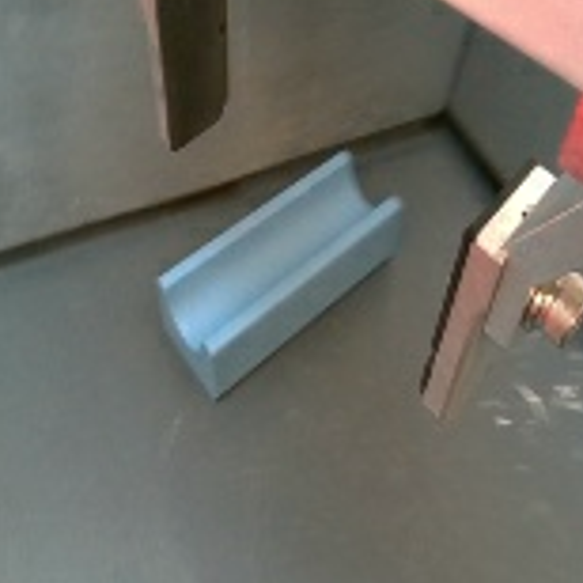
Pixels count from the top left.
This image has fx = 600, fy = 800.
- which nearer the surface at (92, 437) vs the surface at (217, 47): surface at (217, 47)
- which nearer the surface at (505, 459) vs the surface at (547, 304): surface at (547, 304)
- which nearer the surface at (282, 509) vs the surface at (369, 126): surface at (282, 509)
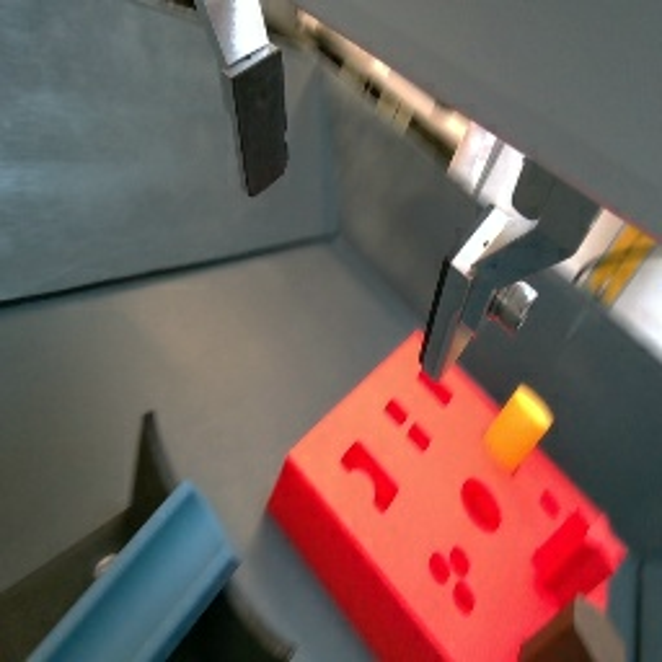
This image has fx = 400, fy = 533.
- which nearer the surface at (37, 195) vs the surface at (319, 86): surface at (37, 195)
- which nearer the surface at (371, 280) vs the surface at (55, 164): surface at (55, 164)
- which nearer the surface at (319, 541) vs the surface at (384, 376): surface at (319, 541)
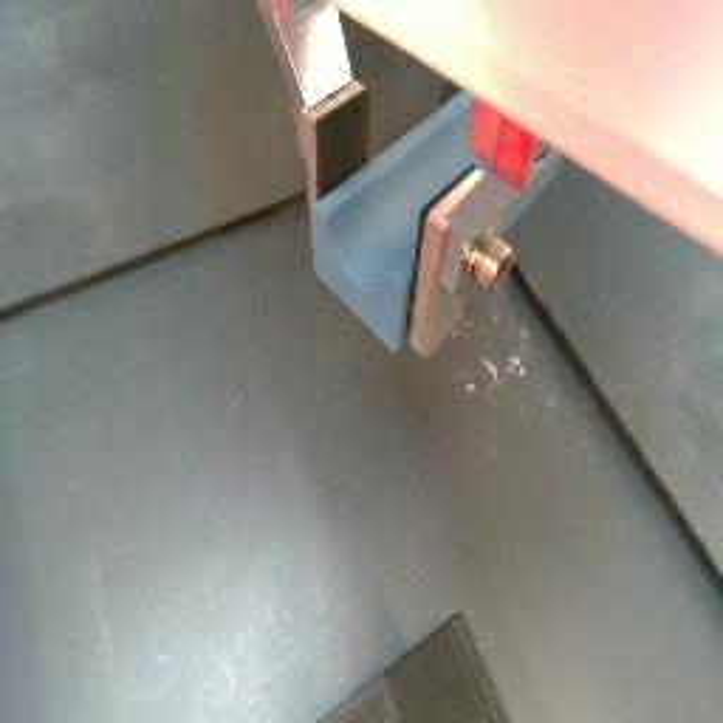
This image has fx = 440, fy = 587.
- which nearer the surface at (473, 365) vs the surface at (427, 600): surface at (427, 600)
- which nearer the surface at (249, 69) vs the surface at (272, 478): surface at (272, 478)
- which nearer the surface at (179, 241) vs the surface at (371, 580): surface at (371, 580)
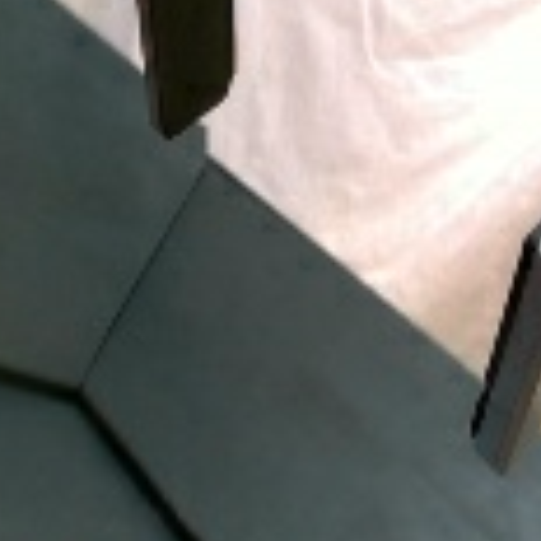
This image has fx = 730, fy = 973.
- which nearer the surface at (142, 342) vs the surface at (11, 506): surface at (11, 506)
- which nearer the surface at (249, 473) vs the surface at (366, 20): surface at (249, 473)
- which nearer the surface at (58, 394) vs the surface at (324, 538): surface at (324, 538)
